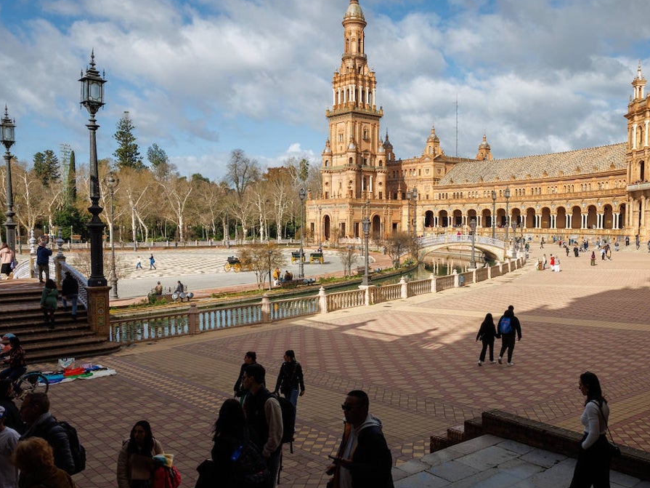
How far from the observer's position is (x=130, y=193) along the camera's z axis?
70886 mm

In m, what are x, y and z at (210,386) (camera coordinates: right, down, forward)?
(-2.44, 3.07, 12.16)

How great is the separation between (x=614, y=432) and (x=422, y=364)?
568cm

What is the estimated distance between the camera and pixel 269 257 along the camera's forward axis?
1428 inches

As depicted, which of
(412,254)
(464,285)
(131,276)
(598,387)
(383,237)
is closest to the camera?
(598,387)

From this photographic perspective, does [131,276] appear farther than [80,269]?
Yes

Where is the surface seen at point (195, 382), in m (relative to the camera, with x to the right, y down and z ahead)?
(-2.84, 3.07, 12.49)

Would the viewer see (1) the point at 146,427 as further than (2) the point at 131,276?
No

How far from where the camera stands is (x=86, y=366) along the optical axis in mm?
13508

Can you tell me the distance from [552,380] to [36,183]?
73.3m

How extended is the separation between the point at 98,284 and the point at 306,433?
30.7ft

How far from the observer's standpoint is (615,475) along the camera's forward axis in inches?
247

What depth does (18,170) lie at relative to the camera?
6916 centimetres

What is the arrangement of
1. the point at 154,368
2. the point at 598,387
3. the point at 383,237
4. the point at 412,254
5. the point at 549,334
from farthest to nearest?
the point at 383,237, the point at 412,254, the point at 549,334, the point at 154,368, the point at 598,387

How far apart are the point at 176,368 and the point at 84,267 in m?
23.2

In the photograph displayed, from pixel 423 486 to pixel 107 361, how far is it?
10708 millimetres

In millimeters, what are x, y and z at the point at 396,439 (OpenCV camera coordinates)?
(1130, 3101, 8753)

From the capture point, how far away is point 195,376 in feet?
42.9

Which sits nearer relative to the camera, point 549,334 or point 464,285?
point 549,334

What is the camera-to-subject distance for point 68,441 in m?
5.41

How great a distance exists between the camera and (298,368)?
26.2 feet

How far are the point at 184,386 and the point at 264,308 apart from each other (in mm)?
8678

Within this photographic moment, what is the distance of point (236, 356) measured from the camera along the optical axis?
15.3 meters
